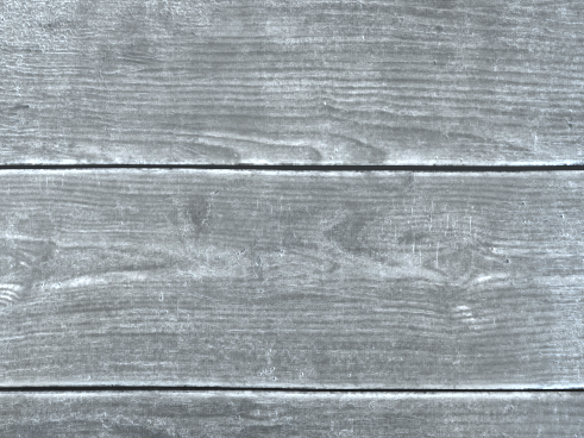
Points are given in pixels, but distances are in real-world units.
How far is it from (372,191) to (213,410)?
21 cm

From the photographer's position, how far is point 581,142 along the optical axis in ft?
2.78

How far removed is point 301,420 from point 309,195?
0.17 meters

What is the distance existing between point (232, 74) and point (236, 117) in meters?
0.03

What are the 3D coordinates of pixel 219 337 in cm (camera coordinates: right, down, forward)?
(-6, 9, 84)

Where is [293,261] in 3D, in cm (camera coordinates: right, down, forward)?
(0, 3, 84)

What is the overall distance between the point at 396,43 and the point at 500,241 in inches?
7.0

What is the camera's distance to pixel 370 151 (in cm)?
84

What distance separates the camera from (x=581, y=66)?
0.85 m

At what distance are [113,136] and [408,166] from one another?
0.24 metres

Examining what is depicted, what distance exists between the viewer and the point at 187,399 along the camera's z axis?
33.0 inches

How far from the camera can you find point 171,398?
33.0 inches

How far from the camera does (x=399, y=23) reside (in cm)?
84

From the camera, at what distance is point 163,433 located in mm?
838

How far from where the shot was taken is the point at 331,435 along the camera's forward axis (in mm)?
842

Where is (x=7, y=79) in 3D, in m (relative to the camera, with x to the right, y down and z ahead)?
(-0.23, -0.11, 0.83)

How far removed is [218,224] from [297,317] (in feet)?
0.31

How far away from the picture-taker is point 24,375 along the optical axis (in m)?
0.83
